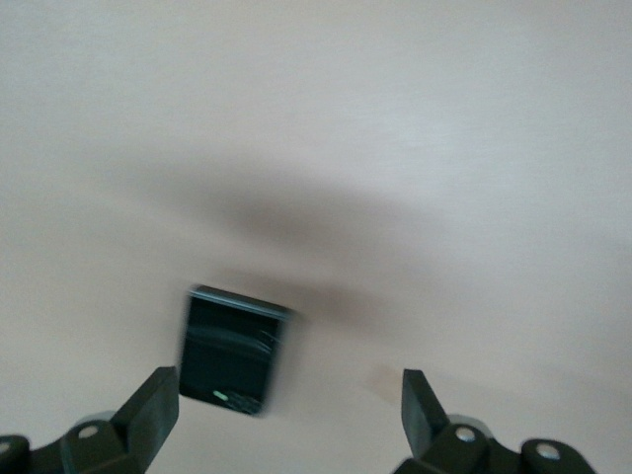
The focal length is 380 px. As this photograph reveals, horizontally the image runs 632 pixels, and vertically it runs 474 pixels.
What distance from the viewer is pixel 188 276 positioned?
283mm

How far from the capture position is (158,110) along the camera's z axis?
0.266 metres

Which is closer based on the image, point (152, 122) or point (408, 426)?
point (408, 426)

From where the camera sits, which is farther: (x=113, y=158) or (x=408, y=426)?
(x=113, y=158)

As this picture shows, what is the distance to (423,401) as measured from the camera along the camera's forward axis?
4.84 inches

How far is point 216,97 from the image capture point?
0.854 feet

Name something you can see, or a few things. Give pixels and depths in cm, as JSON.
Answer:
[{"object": "small squarish black flip phone", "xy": [233, 355], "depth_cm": 27.1}]

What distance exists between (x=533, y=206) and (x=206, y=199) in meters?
0.222

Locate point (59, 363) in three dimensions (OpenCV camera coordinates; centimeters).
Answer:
(-21.1, 10.2, 30.8)

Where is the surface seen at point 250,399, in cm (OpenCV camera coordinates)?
(-5.0, 11.7, 27.8)

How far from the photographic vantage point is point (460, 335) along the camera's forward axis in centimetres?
26.9

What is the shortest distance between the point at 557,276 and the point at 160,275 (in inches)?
11.06

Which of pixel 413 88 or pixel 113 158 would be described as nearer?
pixel 413 88

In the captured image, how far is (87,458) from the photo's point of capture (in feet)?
0.314

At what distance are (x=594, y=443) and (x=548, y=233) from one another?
0.158 m

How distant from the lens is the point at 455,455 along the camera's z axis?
0.316ft

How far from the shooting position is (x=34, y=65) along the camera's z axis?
0.889ft

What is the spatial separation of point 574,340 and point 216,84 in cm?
30.2
